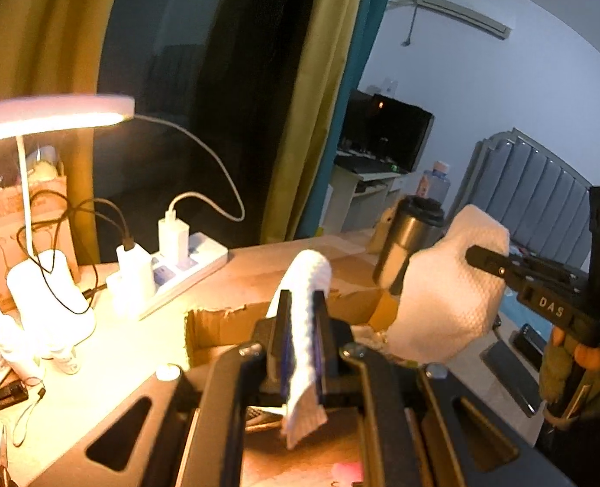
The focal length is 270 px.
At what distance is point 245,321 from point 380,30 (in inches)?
89.18

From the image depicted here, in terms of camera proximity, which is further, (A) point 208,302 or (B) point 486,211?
(B) point 486,211

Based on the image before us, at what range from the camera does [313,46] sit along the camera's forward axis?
673 mm

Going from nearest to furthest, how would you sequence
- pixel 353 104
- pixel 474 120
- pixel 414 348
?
pixel 414 348 → pixel 353 104 → pixel 474 120

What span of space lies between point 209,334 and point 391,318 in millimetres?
234

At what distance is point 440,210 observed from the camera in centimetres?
38.8

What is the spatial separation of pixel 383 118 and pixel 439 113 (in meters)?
0.504

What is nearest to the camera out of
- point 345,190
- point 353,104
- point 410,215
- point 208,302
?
point 208,302

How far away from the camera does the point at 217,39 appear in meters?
0.610

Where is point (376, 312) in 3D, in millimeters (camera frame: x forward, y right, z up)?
(362, 109, -99)

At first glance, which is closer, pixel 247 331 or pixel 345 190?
pixel 247 331

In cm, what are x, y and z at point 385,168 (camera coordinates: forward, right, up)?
(141.8, 48.9, 42.5)

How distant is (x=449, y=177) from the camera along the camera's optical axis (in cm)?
180.1

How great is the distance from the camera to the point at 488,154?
154.4 cm

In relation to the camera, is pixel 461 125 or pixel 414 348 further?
pixel 461 125

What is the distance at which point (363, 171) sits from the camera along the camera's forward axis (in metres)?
1.192

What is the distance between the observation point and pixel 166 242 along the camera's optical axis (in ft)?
1.112

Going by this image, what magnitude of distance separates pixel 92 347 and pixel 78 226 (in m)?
0.217

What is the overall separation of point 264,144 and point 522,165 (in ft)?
6.276

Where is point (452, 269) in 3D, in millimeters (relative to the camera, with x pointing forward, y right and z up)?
(208, 136, -24)

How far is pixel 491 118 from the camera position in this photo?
4.777 ft

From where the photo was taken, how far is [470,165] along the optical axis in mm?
1678

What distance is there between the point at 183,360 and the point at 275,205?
75.1cm
